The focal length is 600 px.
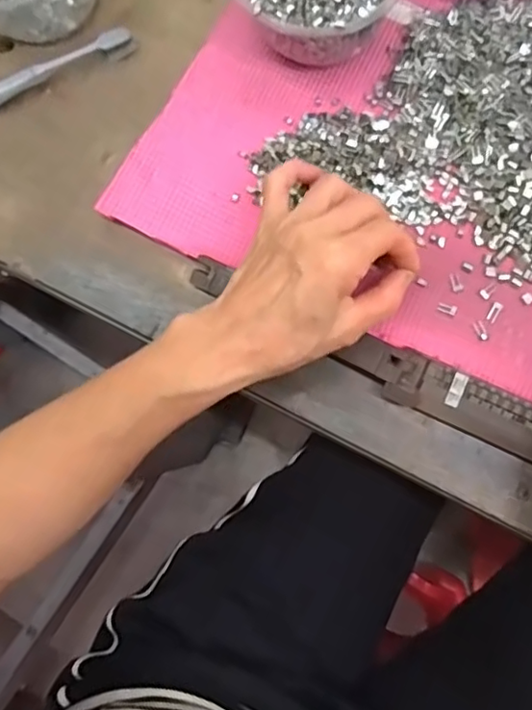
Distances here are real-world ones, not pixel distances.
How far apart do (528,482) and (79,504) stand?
0.259 meters

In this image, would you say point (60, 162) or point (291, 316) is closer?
point (291, 316)

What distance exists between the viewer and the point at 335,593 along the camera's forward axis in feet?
1.530

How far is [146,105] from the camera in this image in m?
0.423

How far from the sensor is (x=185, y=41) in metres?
0.429

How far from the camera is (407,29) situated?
15.75 inches

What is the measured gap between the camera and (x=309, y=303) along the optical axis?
1.014ft

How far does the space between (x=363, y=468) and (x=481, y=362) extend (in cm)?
16.5

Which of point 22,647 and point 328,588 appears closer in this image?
point 328,588

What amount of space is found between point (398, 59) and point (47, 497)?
0.348 m

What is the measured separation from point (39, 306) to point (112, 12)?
2.198ft

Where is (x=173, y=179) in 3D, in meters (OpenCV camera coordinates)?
(-0.059, -0.118, 0.405)

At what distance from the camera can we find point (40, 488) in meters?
0.334

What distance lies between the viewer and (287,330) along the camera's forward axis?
31.6cm

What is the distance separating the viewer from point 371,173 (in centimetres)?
37.5

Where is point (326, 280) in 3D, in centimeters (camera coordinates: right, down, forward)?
(3.3, -3.9, 30.4)

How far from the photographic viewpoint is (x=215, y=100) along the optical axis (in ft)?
1.351

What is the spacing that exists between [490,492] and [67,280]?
0.306m

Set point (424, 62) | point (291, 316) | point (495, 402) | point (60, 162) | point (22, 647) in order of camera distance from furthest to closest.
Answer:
point (22, 647) > point (60, 162) > point (424, 62) > point (495, 402) > point (291, 316)

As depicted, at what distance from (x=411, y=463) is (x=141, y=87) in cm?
31.5

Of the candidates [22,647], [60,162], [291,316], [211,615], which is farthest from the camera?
[22,647]

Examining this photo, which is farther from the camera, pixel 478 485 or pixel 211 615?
pixel 211 615

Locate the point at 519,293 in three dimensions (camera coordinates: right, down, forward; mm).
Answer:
(162, -40, 360)
